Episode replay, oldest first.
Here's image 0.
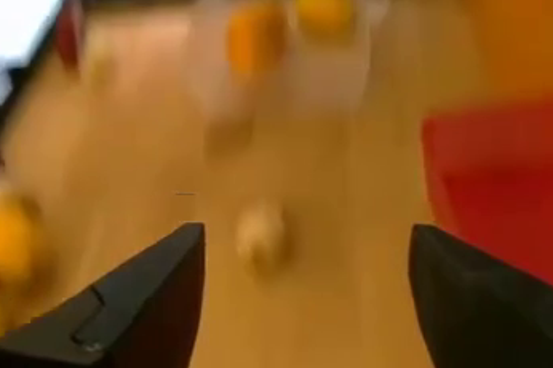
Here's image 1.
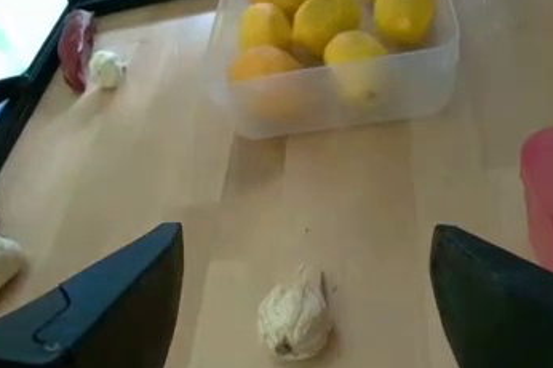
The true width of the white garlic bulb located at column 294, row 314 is 4.0cm.
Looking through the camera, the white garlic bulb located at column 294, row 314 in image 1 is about 27.3cm away.
